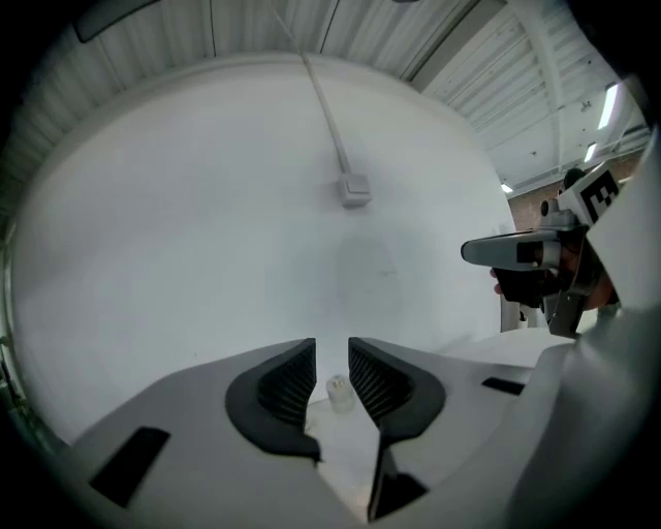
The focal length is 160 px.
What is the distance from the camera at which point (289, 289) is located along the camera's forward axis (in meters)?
0.375

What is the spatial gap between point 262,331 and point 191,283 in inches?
8.38

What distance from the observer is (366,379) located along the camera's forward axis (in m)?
0.081

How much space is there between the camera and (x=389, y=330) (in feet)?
1.452

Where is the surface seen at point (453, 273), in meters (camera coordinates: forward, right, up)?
(0.567, 0.531, -0.041)

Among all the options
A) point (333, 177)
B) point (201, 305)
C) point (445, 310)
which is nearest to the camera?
point (201, 305)

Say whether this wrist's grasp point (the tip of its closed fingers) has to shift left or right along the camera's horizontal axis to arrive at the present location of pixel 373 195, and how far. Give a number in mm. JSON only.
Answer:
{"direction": "right", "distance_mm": 133}

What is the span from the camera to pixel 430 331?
49.1 centimetres

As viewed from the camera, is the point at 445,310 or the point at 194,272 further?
the point at 445,310

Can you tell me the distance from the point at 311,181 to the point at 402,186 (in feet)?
1.139

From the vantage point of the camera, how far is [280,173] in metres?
0.395

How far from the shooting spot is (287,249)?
0.384 m

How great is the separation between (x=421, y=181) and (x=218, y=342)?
89.8 cm

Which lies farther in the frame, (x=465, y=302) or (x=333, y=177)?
(x=465, y=302)

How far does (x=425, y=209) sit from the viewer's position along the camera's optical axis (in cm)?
54.7

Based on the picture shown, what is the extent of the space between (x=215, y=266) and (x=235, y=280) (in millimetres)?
64

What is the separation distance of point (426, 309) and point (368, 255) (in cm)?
30.2

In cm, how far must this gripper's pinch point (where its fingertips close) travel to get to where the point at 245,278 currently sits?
31.8

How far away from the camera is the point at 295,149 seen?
0.415 meters

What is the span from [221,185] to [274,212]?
171 millimetres

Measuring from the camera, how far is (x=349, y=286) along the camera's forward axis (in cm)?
42.1

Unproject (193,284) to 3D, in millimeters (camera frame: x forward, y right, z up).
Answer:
(306, -332, -51)

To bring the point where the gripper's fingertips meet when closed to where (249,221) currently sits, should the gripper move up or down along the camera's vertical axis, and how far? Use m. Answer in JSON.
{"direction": "up", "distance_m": 0.160}

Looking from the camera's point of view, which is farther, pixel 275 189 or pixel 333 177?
pixel 333 177

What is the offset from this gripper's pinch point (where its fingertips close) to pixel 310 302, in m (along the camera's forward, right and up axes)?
(0.276, -0.059, -0.044)

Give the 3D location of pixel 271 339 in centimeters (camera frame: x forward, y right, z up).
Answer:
(34.8, -14.6, -18.6)

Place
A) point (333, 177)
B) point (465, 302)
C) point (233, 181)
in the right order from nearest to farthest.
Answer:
1. point (233, 181)
2. point (333, 177)
3. point (465, 302)
